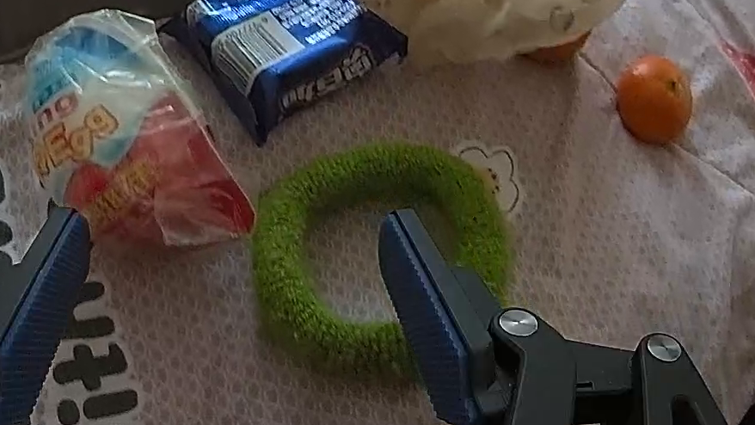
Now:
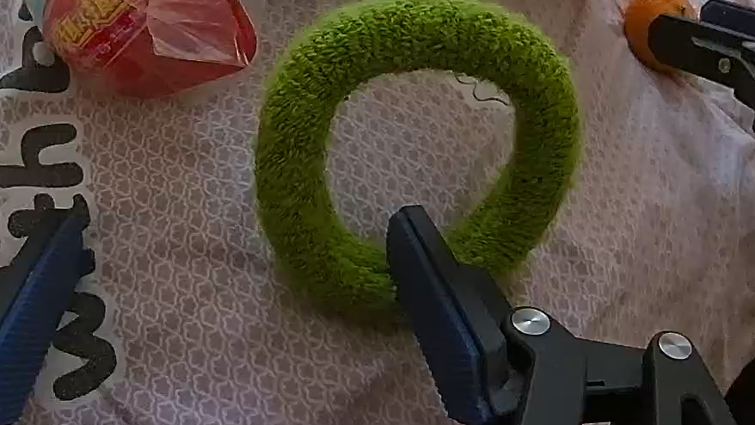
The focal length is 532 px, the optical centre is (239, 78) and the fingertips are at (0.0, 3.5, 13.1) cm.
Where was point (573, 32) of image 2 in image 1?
[562, 129]
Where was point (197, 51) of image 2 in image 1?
[201, 233]
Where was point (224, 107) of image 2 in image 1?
[234, 254]
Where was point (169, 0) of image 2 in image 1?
[173, 190]
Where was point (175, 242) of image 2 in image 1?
[204, 380]
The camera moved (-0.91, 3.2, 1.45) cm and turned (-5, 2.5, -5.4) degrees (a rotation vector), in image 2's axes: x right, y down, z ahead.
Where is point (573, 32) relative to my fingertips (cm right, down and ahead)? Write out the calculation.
Same point in image 1: (562, 129)
Lens distortion: too large to triangulate
Depth by eye ~ 17.3 cm
Right of the camera ~ 12.7 cm
Down from the camera ~ -1.8 cm
From the fingertips = (right, down, depth) - fingertips = (12.7, -1.8, 17.3) - (0.0, 3.5, 13.1) = (12.7, -5.3, 4.2) cm
Between the fingers? no
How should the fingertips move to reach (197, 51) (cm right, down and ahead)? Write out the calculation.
Same point in image 1: (201, 233)
Lens distortion: small
Corrected for the turn = (201, 233) rotated by (5, -2.5, 5.4) degrees = (167, 179)
Disparity in y = 179 - 51 = 128 px
Pixels from centre = 179 - 78 = 101 px
Depth = (focal length * move down - pixels from centre * move ahead) / disparity = (532 * 3.2 - 101 * 1.45) / 128 = (1702.4 - 146.45) / 128 = 1555.95 / 128 = 12.2 cm
Right of the camera = (x - centre x) * depth / focal length = (197 - 239) * 12.2 / 532 = -1.0 cm
Down from the camera = (y - centre y) * depth / focal length = (51 - 78) * 12.2 / 532 = -0.6 cm
From the fingertips = (right, down, depth) - fingertips = (-1.0, -0.6, 12.2) - (0.0, 3.5, 13.1) = (-1.0, -4.1, -0.9) cm
Between the fingers? no
